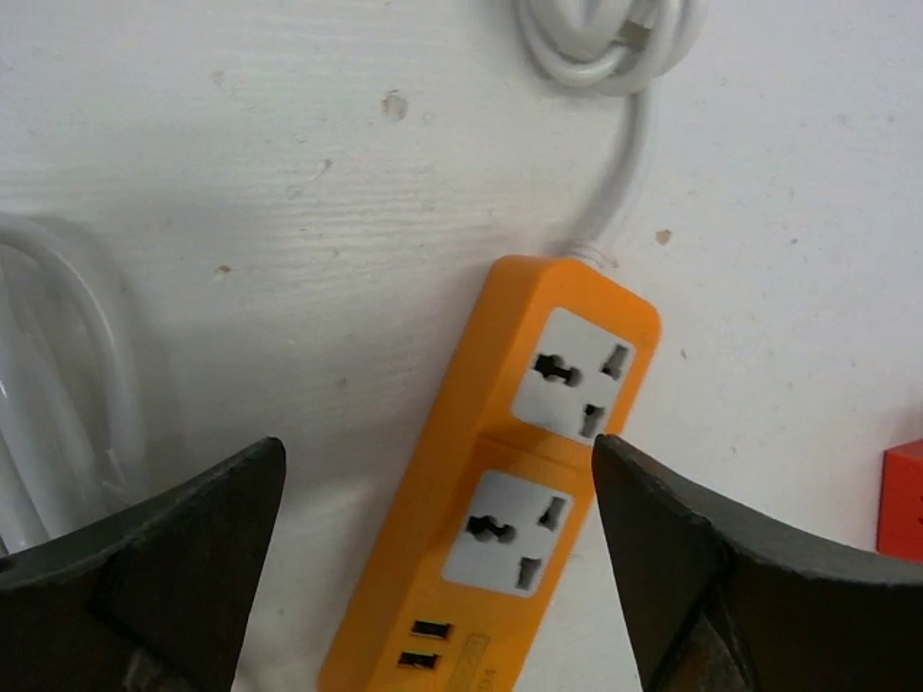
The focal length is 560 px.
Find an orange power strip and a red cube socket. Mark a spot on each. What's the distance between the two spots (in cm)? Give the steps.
Orange power strip: at (558, 342), depth ≈ 16.0 cm
Red cube socket: at (902, 476), depth ≈ 27.7 cm
Offset across the image ≈ 20.1 cm
Depth offset = 27.7 − 16.0 = 11.7 cm
Straight-line distance = √(offset across the image² + depth offset²) = √(20.1² + 11.7²) = 23.3 cm
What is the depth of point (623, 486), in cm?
12.0
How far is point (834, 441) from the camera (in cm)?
26.7
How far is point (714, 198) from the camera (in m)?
0.214
